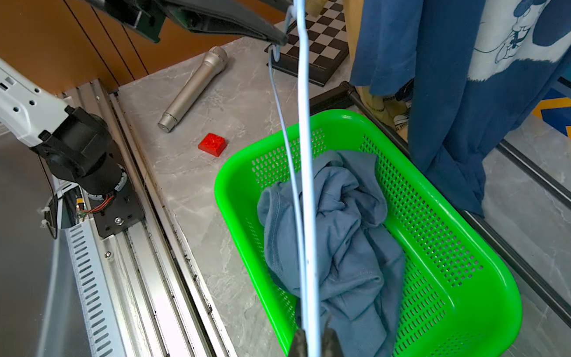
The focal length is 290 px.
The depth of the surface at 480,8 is 26.8 cm.
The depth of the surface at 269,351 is 39.7 cm.
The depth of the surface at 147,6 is 18.8 cm.
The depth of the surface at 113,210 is 53.5 cm.
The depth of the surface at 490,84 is 37.3 cm.
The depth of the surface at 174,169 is 58.3 cm.
